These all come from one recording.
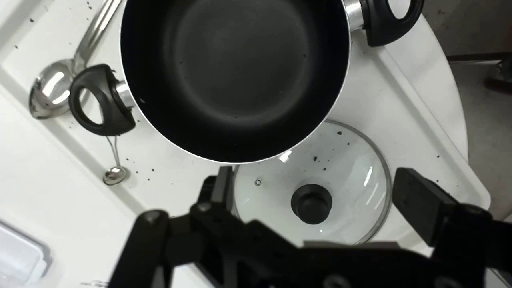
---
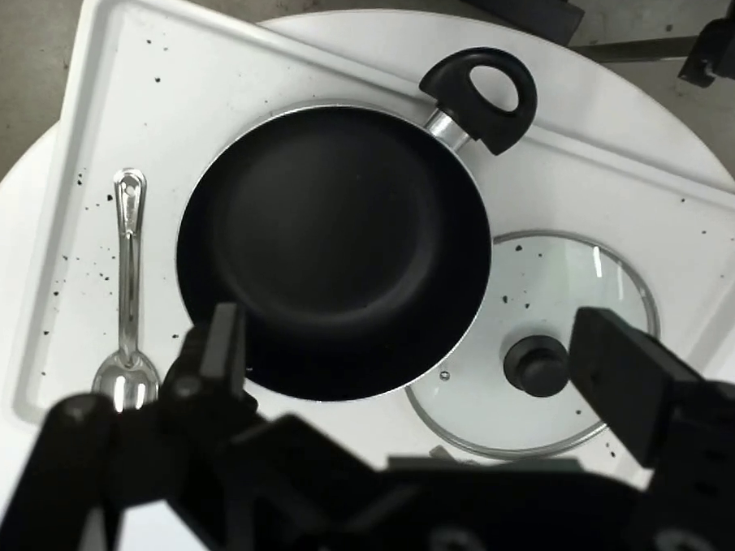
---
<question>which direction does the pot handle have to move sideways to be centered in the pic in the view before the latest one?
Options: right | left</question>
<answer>right</answer>
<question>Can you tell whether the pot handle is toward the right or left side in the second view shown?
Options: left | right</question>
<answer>right</answer>
